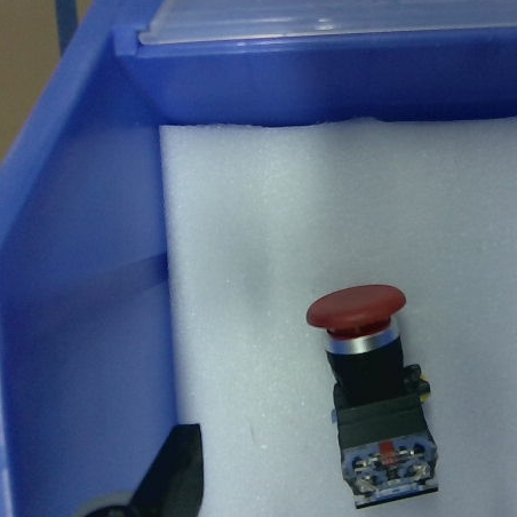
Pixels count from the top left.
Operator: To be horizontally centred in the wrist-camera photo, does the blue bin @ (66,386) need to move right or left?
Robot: right
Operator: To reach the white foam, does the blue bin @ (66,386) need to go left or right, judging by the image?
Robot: right
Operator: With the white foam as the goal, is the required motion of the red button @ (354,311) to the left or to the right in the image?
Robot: right
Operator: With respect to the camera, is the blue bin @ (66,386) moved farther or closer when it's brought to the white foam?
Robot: farther
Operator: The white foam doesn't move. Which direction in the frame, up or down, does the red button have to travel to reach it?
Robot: up
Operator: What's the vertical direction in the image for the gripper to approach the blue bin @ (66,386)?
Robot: up
